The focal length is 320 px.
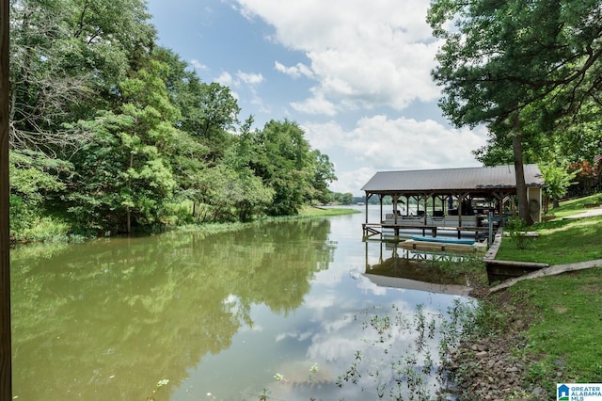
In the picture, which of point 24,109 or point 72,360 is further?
point 24,109

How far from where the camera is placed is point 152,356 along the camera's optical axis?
482 centimetres

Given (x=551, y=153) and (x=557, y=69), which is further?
(x=551, y=153)

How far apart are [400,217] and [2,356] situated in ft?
67.5

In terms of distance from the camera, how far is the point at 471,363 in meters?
3.99

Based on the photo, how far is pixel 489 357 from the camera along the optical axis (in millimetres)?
4102

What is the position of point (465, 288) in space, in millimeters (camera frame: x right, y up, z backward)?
(4377, -2345, -8430)

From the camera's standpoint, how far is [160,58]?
76.3 ft

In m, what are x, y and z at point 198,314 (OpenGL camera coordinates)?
(-2.14, -2.39, -6.62)

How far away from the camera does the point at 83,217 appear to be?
1717cm

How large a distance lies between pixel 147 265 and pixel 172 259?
124cm

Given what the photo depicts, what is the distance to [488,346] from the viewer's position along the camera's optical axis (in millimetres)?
4438

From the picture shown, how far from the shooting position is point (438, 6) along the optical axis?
14750mm

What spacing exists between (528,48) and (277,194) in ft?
101

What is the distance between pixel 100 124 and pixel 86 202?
13.5 ft

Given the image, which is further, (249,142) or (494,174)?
(249,142)

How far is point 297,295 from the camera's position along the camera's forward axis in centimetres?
807

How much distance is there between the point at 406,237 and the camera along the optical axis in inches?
780

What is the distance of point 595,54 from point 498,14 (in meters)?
2.34

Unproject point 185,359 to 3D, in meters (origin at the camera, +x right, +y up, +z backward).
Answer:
(-1.76, -2.42, -4.82)

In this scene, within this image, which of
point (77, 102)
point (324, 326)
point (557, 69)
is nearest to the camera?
point (324, 326)

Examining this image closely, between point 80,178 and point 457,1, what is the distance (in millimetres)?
20846

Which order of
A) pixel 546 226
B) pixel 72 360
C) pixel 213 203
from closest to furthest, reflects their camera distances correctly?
pixel 72 360 → pixel 546 226 → pixel 213 203
